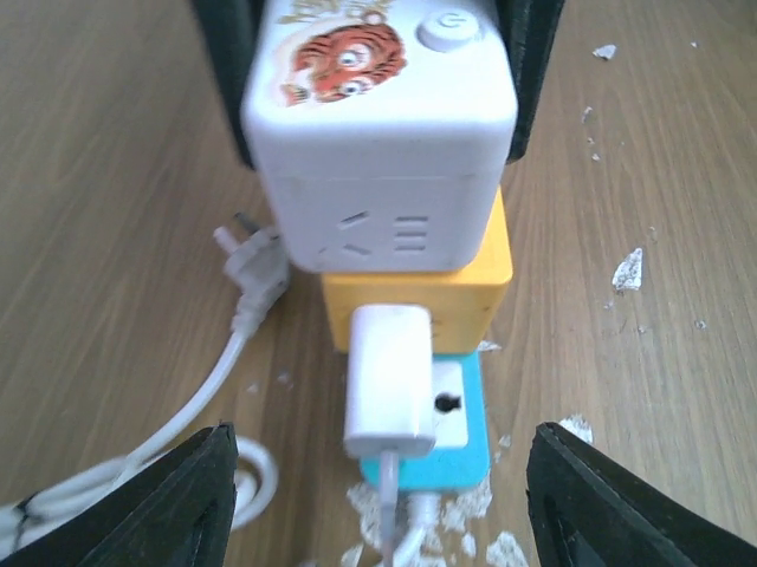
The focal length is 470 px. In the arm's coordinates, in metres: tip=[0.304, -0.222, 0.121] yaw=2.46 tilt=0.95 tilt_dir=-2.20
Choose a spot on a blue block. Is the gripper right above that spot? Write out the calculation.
Blue block: pixel (447, 469)
Going straight down, the gripper lands at: (392, 481)
Error right in the image ≈ 0.019 m
Error up in the image ≈ 0.007 m
Image right, in the arm's axes = (cos(yaw), sin(yaw)) = (cos(2.46), sin(2.46)) = (-0.777, 0.630)
Image up, in the arm's axes = (-sin(yaw), cos(yaw)) = (-0.630, -0.777)
Move = error right × image right + error up × image up = 0.019 × (-0.777, 0.630) + 0.007 × (-0.630, -0.777) = (-0.019, 0.007) m
Target = tip + move = (0.304, -0.222) + (-0.019, 0.007) = (0.285, -0.215) m
Length of the move = √((-0.019)² + 0.007²) = 0.02025 m
Lined up (within 0.02 m)? 0.02025 ≥ 0.02, so no
